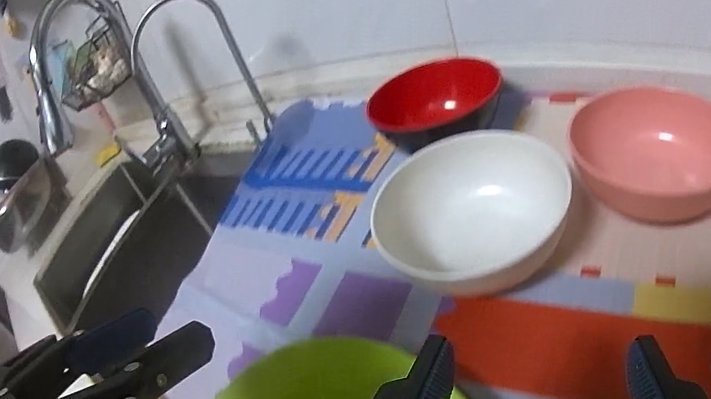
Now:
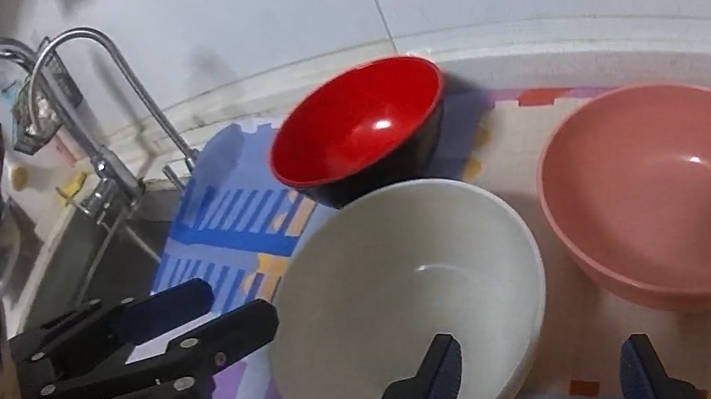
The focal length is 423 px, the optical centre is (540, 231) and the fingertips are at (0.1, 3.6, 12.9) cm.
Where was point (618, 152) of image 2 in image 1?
[618, 130]
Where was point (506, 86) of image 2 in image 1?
[541, 88]
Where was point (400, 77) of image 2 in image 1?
[467, 71]
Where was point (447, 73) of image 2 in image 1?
[498, 75]
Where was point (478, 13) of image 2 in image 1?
[526, 32]
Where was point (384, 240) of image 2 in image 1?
[457, 170]
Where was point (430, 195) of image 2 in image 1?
[495, 141]
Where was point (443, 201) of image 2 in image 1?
[504, 146]
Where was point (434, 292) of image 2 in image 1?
[489, 208]
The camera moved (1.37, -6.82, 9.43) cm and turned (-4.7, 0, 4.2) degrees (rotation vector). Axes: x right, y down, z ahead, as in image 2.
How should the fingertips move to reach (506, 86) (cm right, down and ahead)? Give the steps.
In image 1: (541, 88)
Lens distortion: small
Without the rotation = (541, 88) rotated by (4.7, 0, -4.2) degrees = (529, 48)
Shift in y = 48 - 86 = -38 px
Pixels from centre = 48 - 231 = -183 px
Depth = (focal length · move down - pixels from centre · move ahead) / shift = (423 · (-6.82) - (-183) · 9.43) / (-38) = (-2884.86 - (-1725.69)) / (-38) = -1159.17 / (-38) = 30.5 cm
Right of the camera ≈ -2.6 cm
Down from the camera ≈ -11.0 cm
Offset = (right, down, depth) - fingertips = (-2.6, -11.0, 30.5) - (0.1, 3.6, 12.9) = (-2.7, -14.6, 17.6) cm
Would closing now pinch that exact spot? no
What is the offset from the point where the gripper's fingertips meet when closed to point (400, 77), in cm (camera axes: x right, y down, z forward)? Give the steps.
In image 1: (467, 71)
Lens distortion: too large to triangulate
Depth by eye ≈ 26.0 cm
Right of the camera ≈ -9.4 cm
Down from the camera ≈ -10.4 cm
Offset = (right, down, depth) - fingertips = (-9.4, -10.4, 26.0) - (0.1, 3.6, 12.9) = (-9.5, -14.0, 13.1) cm
Would closing now pinch that exact spot? no
